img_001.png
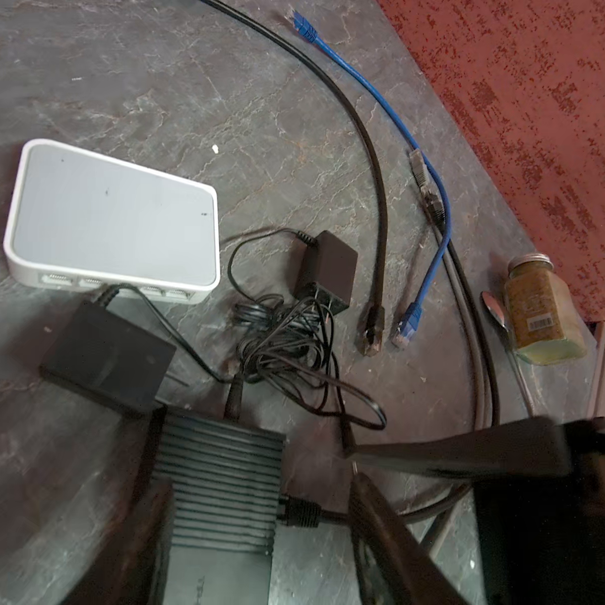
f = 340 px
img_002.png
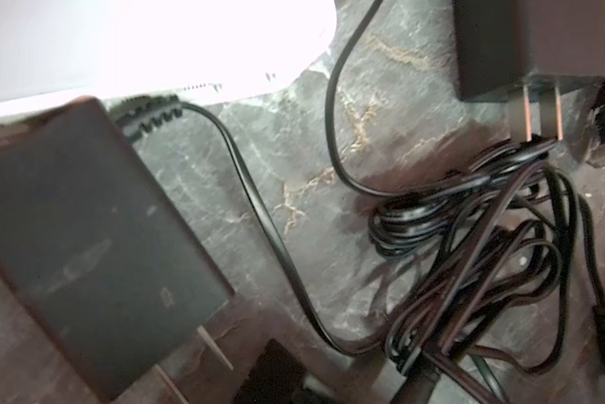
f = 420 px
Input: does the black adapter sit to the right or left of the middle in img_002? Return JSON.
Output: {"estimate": "left"}
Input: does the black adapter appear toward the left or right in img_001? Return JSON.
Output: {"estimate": "left"}
